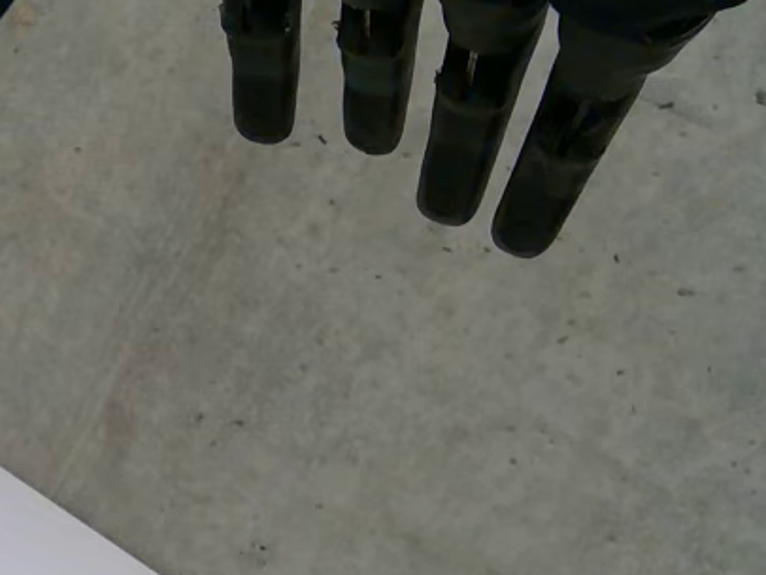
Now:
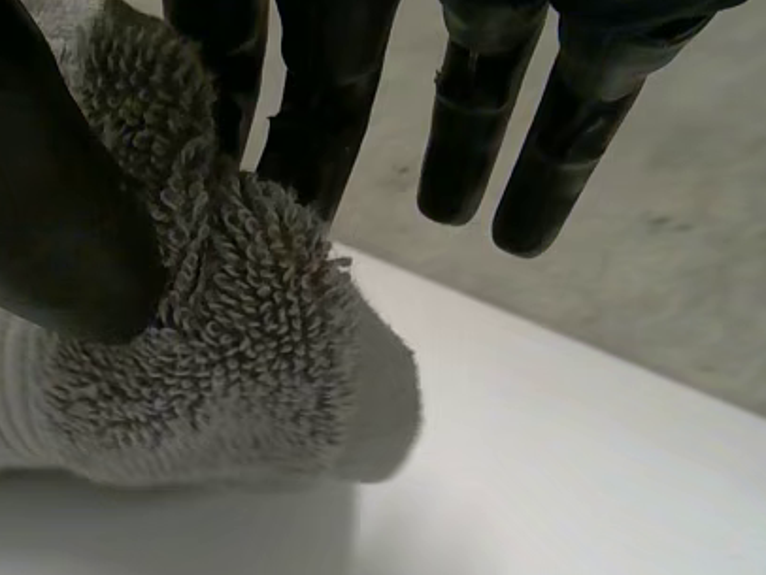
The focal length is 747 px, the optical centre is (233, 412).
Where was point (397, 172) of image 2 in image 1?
[256, 549]
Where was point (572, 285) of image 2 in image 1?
out of view
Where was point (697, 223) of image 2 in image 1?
out of view
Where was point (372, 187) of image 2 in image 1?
[233, 556]
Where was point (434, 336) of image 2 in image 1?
out of view
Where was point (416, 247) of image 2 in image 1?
out of view
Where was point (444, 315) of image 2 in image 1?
out of view
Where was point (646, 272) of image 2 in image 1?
out of view
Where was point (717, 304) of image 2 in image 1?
out of view
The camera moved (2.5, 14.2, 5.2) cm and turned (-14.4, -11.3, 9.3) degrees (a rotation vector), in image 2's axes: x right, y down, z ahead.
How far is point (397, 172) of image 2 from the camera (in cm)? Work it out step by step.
Same point in image 1: (256, 549)
Lens distortion: small
Without the rotation = (256, 549) rotated by (14.4, 11.3, -9.3) degrees = (412, 343)
Shift in y = 343 - 172 = 171 px
Pixels from centre = 343 - 412 = -69 px
Depth = (focal length * move down - pixels from centre * move ahead) / shift = (747 * 14.2 - (-69) * 5.2) / 171 = (10607.4 - (-358.8)) / 171 = 10966.2 / 171 = 64.1 cm
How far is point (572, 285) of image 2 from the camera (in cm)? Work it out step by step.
Same point in image 1: out of view, so can't triangulate
Estimated depth ≈ 60.1 cm
